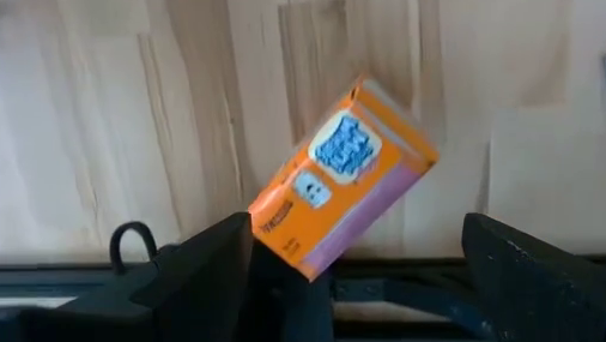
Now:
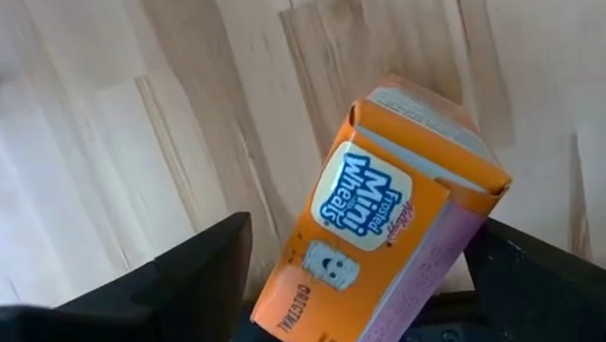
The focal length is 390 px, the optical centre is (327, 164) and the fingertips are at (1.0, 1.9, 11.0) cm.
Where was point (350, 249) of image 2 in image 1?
[328, 180]
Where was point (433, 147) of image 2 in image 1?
[400, 125]
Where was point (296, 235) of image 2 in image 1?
[291, 165]
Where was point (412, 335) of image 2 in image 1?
[341, 286]
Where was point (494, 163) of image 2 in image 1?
[432, 146]
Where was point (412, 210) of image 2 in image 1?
[376, 162]
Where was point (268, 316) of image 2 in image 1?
[256, 219]
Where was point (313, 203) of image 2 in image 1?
[310, 145]
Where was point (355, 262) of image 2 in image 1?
[329, 190]
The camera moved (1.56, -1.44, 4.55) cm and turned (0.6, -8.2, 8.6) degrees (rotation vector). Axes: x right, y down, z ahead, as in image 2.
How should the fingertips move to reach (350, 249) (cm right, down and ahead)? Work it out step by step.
In image 1: (328, 180)
Lens distortion: small
With the camera's turn undone = (328, 180) rotated by (-0.6, 8.2, -8.6) degrees = (387, 180)
Shift in y = 180 - 249 = -69 px
Pixels from centre = 180 - 164 = 16 px
Depth = (focal length * move down - pixels from centre * move ahead) / shift = (390 * (-1.44) - 16 * 4.55) / (-69) = (-561.6 - 72.8) / (-69) = -634.4 / (-69) = 9.2 cm
Right of the camera = (x - centre x) * depth / focal length = (350 - 327) * 9.2 / 390 = 0.5 cm
Down from the camera = (y - centre y) * depth / focal length = (249 - 164) * 9.2 / 390 = 2.0 cm
From the fingertips = (right, down, depth) - fingertips = (0.5, 2.0, 9.2) - (1.0, 1.9, 11.0) = (-0.5, 0.1, -1.8) cm
Between the fingers? yes
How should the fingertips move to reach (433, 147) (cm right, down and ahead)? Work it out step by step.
In image 1: (400, 125)
Lens distortion: small
With the camera's turn undone = (400, 125) rotated by (-0.6, 8.2, -8.6) degrees = (453, 113)
Shift in y = 113 - 147 = -34 px
Pixels from centre = 113 - 164 = -51 px
Depth = (focal length * move down - pixels from centre * move ahead) / shift = (390 * (-1.44) - (-51) * 4.55) / (-34) = (-561.6 - (-232.05)) / (-34) = -329.55 / (-34) = 9.7 cm
Right of the camera = (x - centre x) * depth / focal length = (433 - 327) * 9.7 / 390 = 2.6 cm
Down from the camera = (y - centre y) * depth / focal length = (147 - 164) * 9.7 / 390 = -0.4 cm
From the fingertips = (right, down, depth) - fingertips = (2.6, -0.4, 9.7) - (1.0, 1.9, 11.0) = (1.6, -2.3, -1.3) cm
Between the fingers? no
